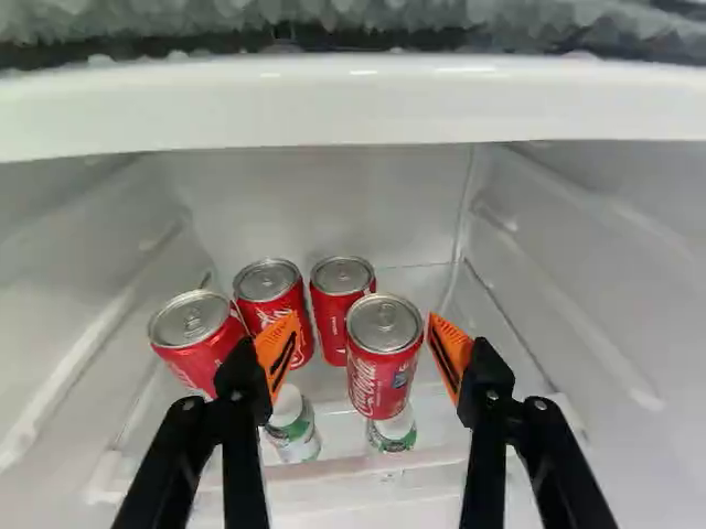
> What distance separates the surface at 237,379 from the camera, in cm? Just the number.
11.6
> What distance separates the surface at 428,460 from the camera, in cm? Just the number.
20.5
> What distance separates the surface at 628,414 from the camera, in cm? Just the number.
18.0
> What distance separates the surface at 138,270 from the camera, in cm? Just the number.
25.1
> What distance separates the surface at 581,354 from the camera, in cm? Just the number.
21.5
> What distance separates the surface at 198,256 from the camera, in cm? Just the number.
35.1
